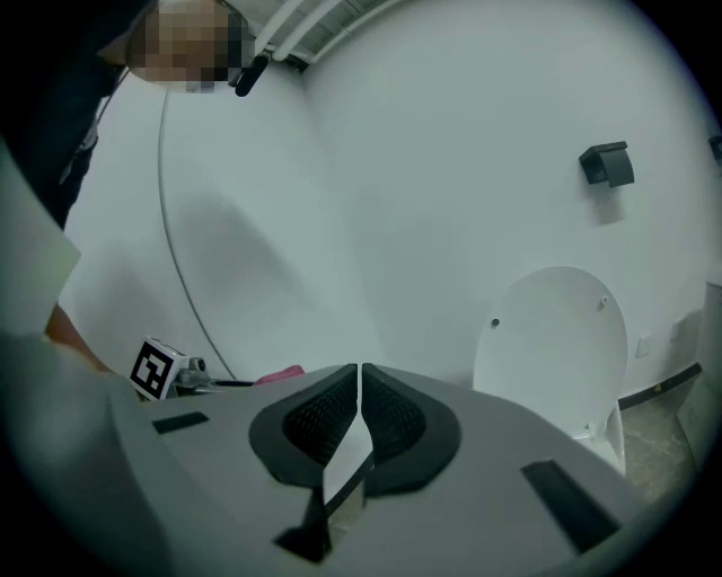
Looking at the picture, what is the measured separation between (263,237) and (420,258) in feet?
1.972

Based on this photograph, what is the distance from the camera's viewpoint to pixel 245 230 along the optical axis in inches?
18.68

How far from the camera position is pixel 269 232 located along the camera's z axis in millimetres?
539

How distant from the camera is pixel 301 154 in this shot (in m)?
0.713

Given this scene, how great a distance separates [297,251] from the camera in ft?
2.016

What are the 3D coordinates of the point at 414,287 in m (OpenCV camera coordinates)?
(0.228, 0.010, 0.726)

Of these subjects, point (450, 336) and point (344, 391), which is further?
point (450, 336)

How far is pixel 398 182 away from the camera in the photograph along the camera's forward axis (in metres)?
0.654

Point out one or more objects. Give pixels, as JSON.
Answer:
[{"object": "raised lid", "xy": [553, 348]}]

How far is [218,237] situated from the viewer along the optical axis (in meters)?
0.405

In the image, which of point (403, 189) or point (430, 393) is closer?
point (430, 393)

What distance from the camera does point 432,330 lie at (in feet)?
2.345

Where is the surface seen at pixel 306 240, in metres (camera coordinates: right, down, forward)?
(-0.226, -0.182, 0.655)

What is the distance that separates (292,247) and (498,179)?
2.550 feet

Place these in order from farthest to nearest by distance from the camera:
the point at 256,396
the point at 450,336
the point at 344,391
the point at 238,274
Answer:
the point at 450,336 → the point at 238,274 → the point at 344,391 → the point at 256,396

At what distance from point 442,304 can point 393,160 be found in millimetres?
658

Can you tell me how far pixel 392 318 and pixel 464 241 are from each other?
47.4 centimetres

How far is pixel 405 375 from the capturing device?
8.8 centimetres
